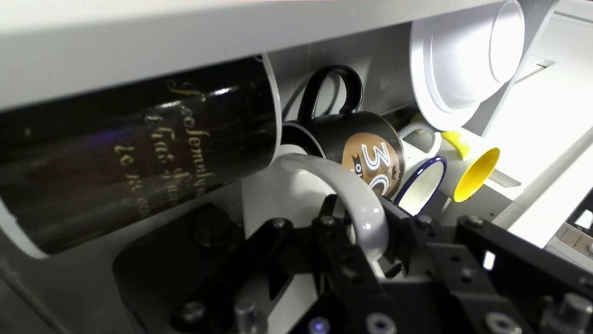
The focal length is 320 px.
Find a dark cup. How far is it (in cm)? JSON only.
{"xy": [350, 137], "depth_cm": 23.3}
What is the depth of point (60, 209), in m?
0.10
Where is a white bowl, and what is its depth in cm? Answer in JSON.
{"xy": [466, 42], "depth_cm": 27.0}
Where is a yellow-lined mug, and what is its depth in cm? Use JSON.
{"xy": [470, 153], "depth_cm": 35.6}
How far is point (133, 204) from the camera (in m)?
0.12
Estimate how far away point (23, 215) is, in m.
0.10
